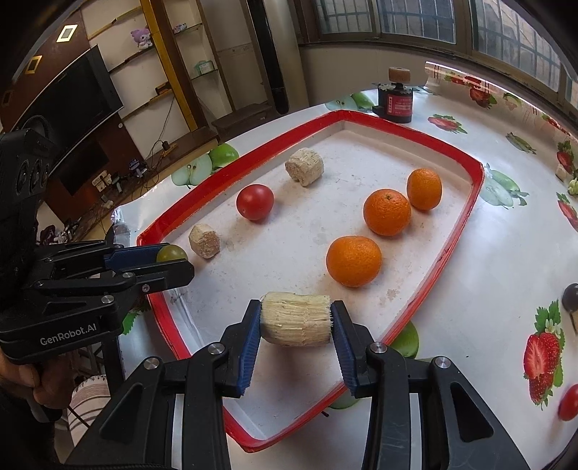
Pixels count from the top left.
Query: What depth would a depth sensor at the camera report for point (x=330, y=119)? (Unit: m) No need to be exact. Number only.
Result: 0.26
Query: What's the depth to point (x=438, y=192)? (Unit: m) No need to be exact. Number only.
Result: 0.15
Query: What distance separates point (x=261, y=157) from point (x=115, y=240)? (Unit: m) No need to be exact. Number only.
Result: 0.19
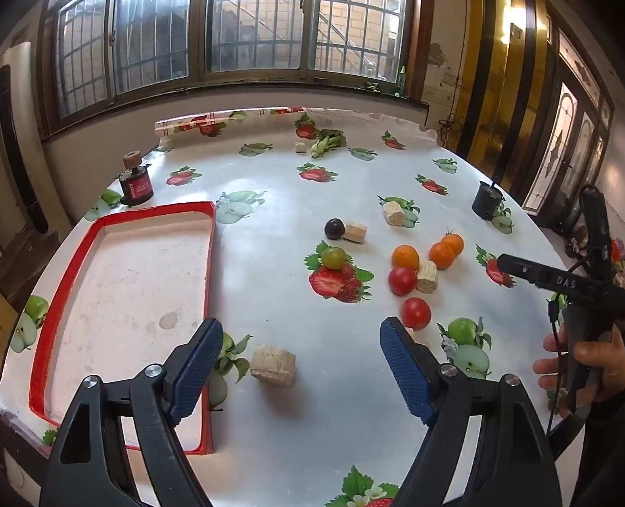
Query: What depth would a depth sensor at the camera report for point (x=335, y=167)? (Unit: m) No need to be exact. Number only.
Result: 0.51
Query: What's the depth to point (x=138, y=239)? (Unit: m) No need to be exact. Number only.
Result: 0.29
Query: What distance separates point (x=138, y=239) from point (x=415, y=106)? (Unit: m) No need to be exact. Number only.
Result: 1.60
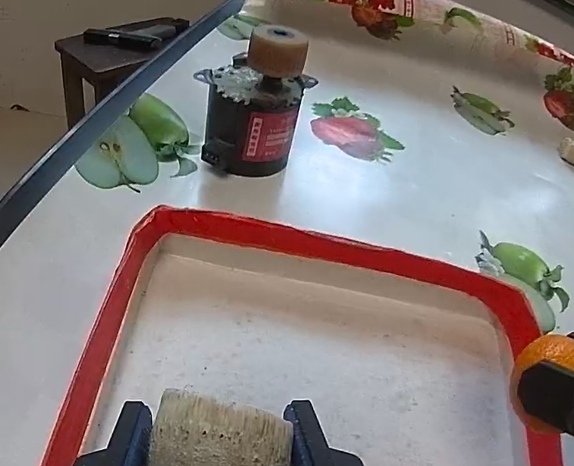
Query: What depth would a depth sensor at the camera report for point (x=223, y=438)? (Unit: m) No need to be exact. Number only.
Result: 0.09
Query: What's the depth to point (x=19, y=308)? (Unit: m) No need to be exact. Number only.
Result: 0.18
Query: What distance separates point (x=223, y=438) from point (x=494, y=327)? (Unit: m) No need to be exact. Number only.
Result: 0.20
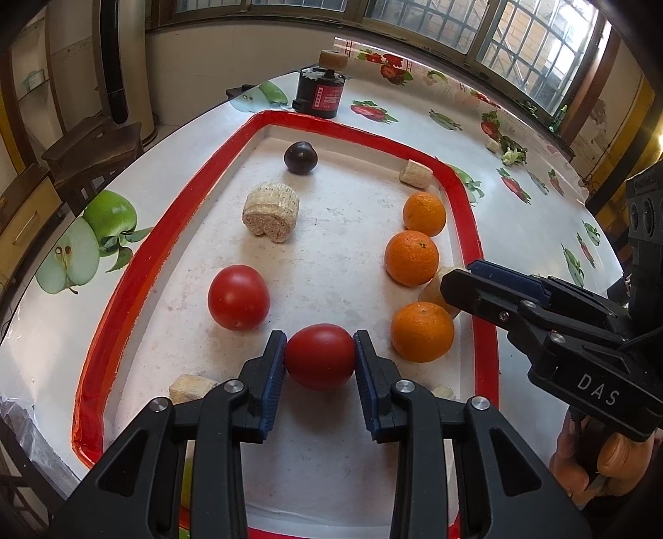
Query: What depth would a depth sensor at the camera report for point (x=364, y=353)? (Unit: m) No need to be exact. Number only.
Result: 0.10
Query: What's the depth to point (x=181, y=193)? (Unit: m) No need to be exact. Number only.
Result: 0.13
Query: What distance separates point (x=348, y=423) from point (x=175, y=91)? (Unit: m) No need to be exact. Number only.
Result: 2.04
